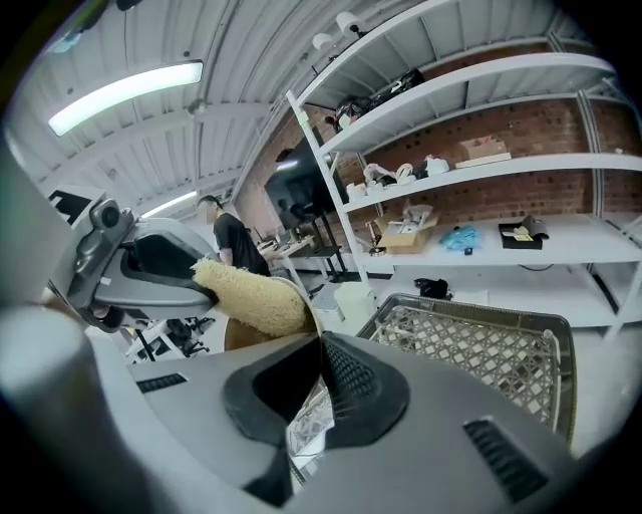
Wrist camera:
how far apart the surface at (x=190, y=218) and the surface at (x=359, y=192)

Approx. 191.9 inches

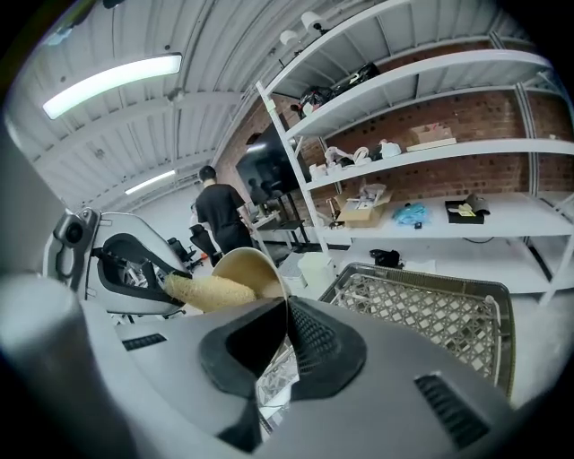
how far apart the surface at (x=247, y=137) and the tan scrubber at (x=211, y=291)

Approx. 101.5 inches

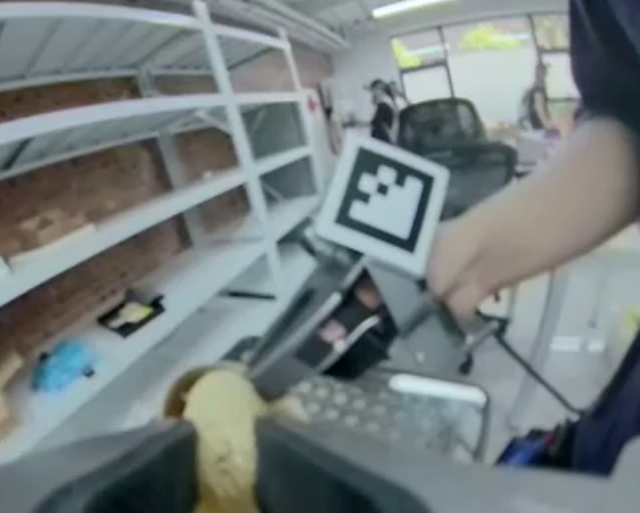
how far apart the surface at (x=154, y=289) and the sponge at (x=225, y=444)

Approx. 55.8 inches

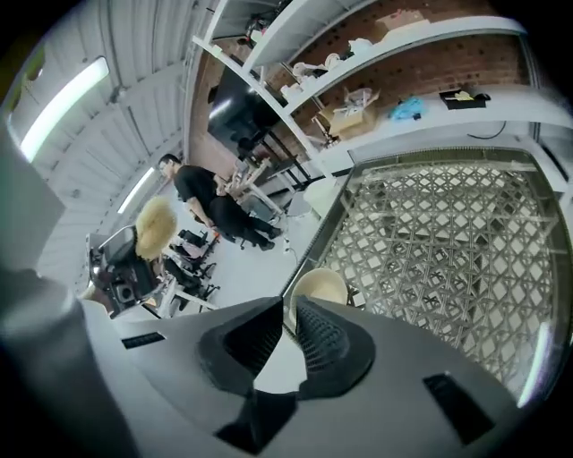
how far apart the small cream bowl at (x=318, y=284) and the surface at (x=250, y=229)

Approx. 56.2 inches

